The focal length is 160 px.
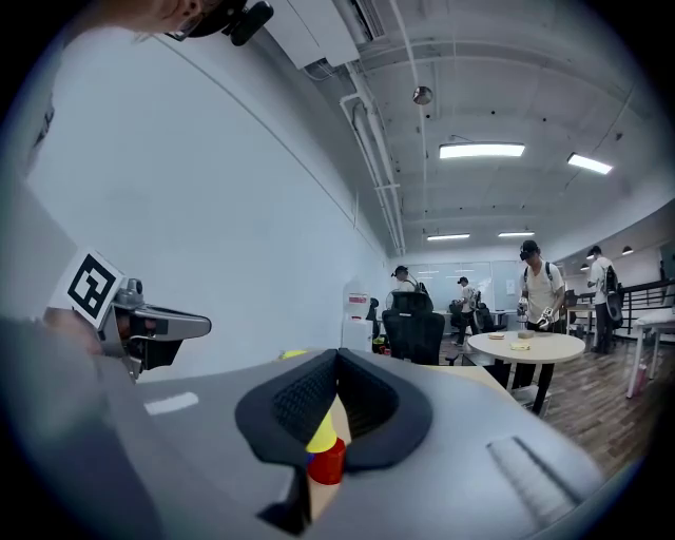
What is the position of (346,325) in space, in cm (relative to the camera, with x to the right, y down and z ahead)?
(10.8, 60.4, 169.8)

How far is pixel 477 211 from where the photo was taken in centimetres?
363.9

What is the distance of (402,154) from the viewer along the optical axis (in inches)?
96.81

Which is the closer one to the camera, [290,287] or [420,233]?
[290,287]

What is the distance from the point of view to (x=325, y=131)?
158.9cm

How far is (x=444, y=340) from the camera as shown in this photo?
152.93 inches

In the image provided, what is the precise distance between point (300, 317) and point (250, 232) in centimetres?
66.6

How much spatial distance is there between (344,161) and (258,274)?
208.1 centimetres

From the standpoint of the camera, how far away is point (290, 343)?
98.8 cm

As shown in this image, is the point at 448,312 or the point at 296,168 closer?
the point at 296,168

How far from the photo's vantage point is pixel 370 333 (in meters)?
1.732

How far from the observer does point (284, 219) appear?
39.64 inches

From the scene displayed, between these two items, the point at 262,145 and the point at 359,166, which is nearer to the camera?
the point at 262,145

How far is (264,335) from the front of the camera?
807mm

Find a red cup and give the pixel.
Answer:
(328, 462)

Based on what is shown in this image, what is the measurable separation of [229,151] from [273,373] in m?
1.011

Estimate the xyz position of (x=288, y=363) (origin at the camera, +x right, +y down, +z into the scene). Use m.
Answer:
(-0.029, 0.056, 0.087)

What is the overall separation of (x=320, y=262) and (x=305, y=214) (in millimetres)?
423
